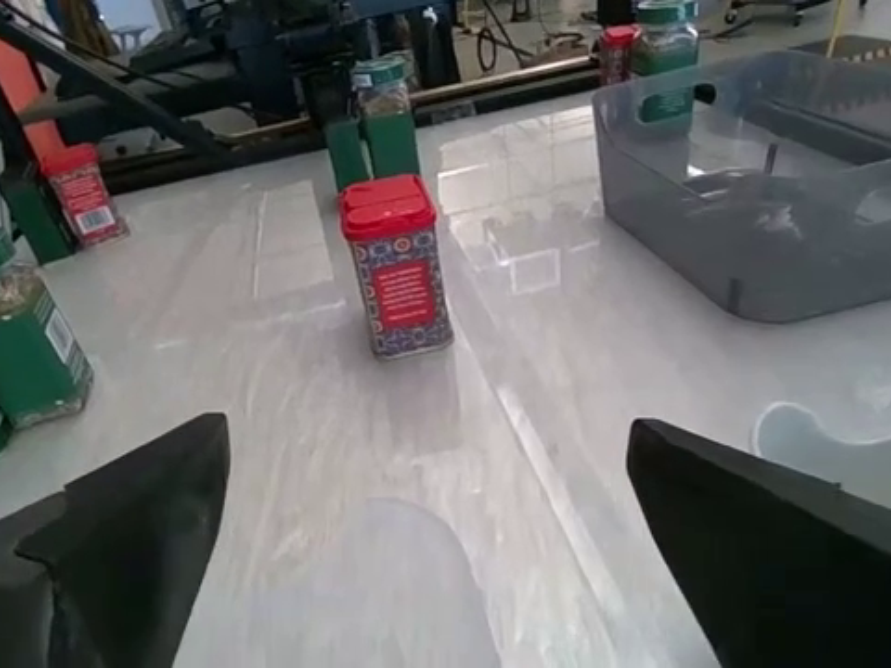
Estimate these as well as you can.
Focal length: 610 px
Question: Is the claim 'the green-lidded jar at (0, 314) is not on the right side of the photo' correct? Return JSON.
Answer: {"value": "yes"}

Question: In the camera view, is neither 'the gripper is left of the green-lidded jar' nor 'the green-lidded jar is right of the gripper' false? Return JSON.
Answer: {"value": "no"}

